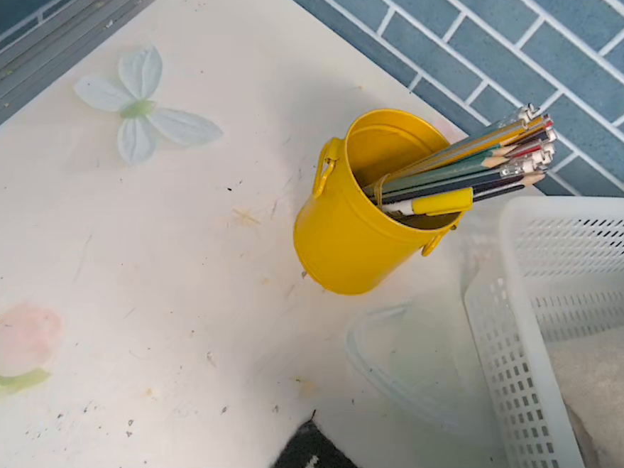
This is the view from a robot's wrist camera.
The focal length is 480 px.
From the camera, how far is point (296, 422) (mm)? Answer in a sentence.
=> From where the picture was taken, point (296, 422) is about 346 mm away.
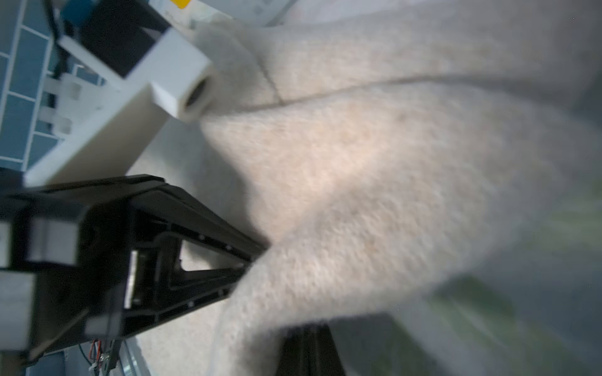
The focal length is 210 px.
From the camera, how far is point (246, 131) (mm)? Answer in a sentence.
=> From where the picture was taken, point (246, 131) is about 98 mm away.
